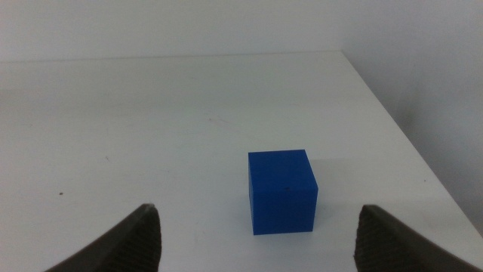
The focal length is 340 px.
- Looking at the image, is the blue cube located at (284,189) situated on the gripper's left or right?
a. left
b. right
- b
